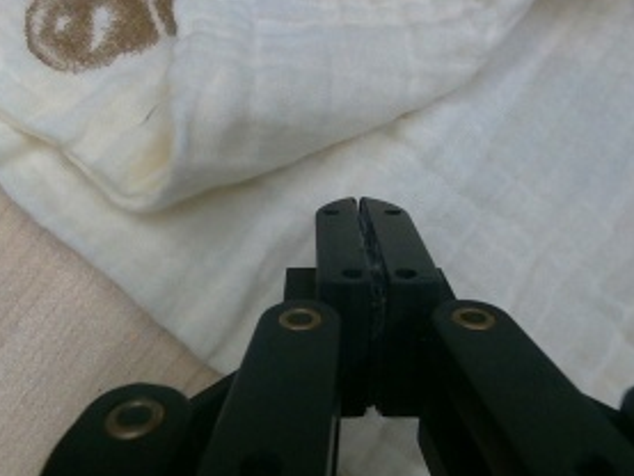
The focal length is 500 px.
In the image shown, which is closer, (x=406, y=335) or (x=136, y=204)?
(x=406, y=335)

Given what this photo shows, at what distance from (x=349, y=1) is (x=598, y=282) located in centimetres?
9.0

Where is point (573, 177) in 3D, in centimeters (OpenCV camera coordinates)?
(6.3, -1.5, 12.1)

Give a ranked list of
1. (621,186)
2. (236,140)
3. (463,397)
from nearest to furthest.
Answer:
(463,397) → (236,140) → (621,186)

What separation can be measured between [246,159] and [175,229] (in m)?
0.023

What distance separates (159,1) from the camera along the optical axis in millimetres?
125

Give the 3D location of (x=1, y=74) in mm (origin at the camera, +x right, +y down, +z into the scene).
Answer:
(-75, -39, 118)

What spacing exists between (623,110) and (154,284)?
124 mm

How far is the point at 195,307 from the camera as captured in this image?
0.106m

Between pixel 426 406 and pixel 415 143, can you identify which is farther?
pixel 415 143

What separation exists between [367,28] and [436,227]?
0.050 metres

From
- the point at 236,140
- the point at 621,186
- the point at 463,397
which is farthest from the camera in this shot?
the point at 621,186

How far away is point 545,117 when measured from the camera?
4.92 inches

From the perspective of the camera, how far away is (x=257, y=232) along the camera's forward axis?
0.366 ft

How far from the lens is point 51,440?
0.098m

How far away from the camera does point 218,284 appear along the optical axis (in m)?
0.108

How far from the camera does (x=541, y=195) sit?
11.9cm

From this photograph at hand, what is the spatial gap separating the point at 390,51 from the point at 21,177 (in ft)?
0.290

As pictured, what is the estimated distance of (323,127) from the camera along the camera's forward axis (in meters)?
0.110

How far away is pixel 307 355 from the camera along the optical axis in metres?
0.065

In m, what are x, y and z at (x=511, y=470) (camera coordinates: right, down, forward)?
(0.020, 0.024, 0.049)

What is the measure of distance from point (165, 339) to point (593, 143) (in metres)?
0.113

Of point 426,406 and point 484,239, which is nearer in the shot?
point 426,406
